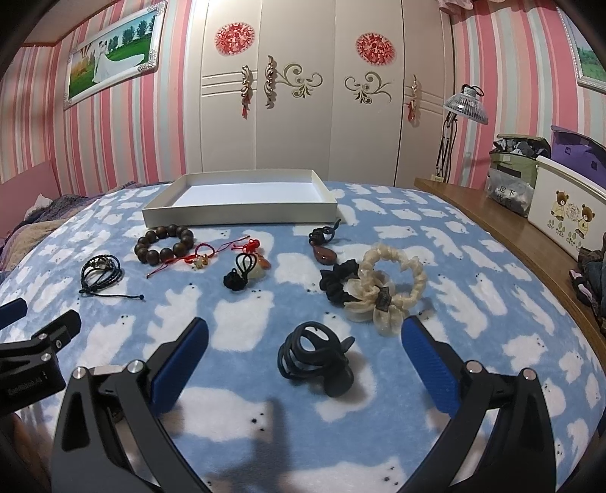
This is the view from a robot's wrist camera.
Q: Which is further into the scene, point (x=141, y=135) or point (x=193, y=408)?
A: point (x=141, y=135)
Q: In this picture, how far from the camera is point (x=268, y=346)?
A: about 17 cm
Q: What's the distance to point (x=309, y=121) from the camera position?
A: about 110 cm
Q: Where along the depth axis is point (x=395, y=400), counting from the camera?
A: about 13 cm
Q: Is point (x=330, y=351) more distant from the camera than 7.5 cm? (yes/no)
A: yes
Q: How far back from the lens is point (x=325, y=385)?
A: about 14 cm
